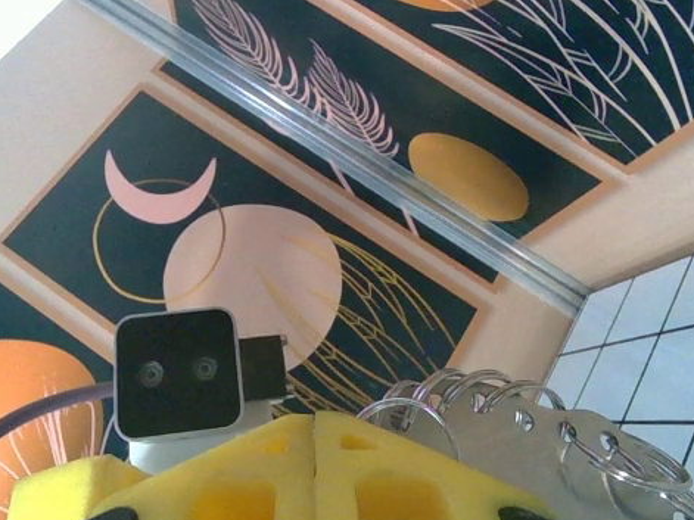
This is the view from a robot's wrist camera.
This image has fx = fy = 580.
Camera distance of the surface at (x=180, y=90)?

875 mm.

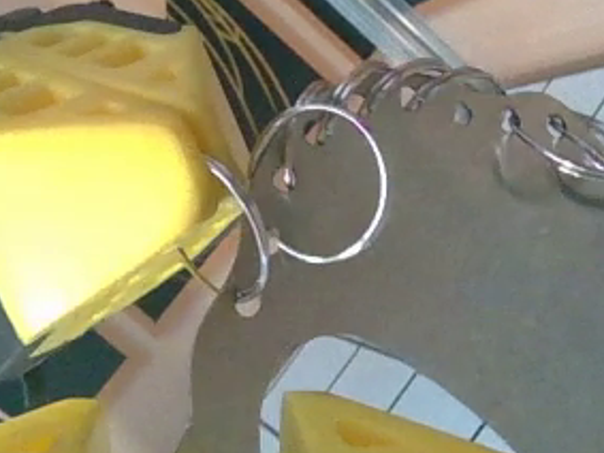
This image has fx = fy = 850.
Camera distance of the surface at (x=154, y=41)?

141 mm.

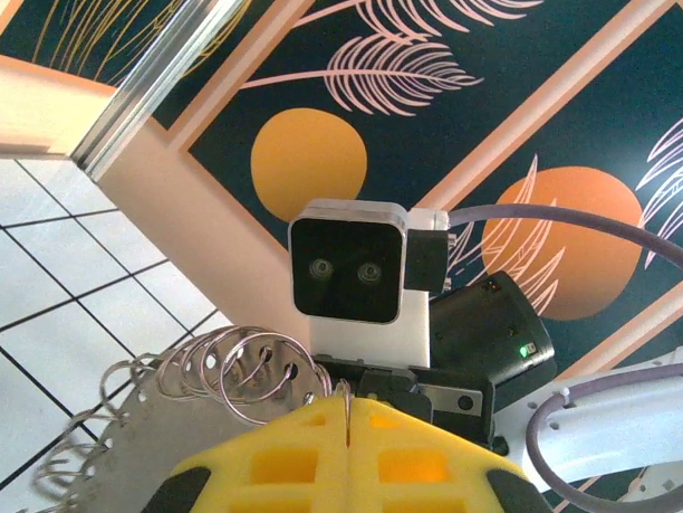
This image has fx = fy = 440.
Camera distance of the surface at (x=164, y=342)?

498 mm.

